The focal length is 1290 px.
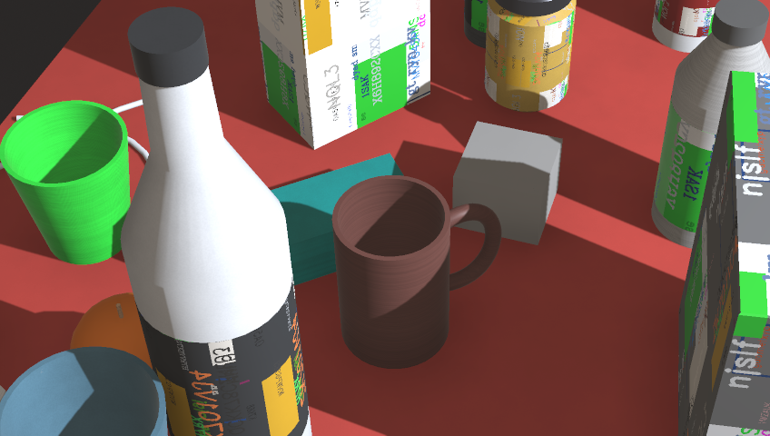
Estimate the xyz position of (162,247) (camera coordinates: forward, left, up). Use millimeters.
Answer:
(561, 97, -13)

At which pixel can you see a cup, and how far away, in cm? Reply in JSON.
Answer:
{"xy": [69, 155], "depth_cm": 83.7}

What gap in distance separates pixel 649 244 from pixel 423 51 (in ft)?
0.688

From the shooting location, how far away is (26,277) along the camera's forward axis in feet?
2.704

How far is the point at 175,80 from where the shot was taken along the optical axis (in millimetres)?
509

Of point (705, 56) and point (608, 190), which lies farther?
point (608, 190)

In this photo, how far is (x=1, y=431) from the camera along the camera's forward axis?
0.613 metres

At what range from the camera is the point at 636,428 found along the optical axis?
28.81 inches

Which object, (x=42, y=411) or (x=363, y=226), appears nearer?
(x=42, y=411)

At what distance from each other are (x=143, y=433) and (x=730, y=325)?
306mm

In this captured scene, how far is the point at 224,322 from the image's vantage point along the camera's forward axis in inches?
22.98

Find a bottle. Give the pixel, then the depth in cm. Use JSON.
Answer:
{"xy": [208, 253], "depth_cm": 56.0}

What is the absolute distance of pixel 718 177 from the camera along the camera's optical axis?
65.6 cm

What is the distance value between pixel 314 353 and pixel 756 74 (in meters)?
0.304

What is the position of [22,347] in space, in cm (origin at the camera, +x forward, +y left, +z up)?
(78.5, 22.1, -7.9)

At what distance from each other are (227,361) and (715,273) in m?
0.241

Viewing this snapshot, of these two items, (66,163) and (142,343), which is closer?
(142,343)

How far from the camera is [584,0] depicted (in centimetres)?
100.8

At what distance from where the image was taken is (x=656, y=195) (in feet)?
2.723
